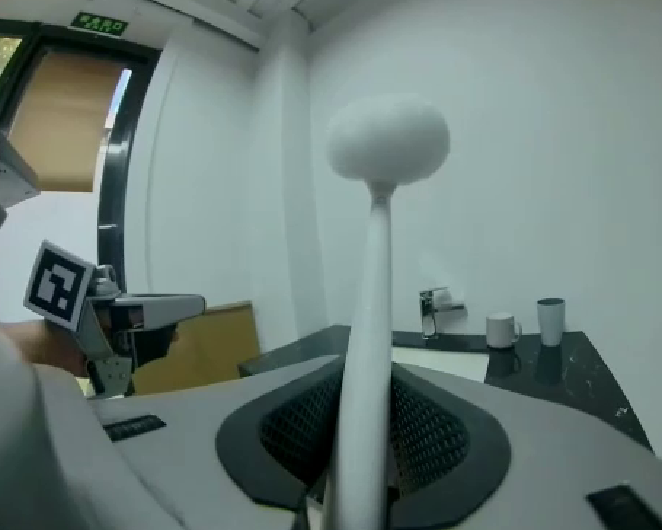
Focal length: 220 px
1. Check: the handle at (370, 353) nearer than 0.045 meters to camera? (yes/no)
No
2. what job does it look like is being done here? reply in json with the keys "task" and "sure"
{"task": "unclear, possibly working around the counter by the wall", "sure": false}
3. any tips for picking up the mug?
grip it gently, keep it upright
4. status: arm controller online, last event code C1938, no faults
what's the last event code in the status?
the last event code is C1938.
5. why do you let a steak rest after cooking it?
so it keeps its juices
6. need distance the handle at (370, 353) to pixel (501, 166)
I get 0.880 meters.
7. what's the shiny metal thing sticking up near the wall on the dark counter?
it looks like a chrome faucet.
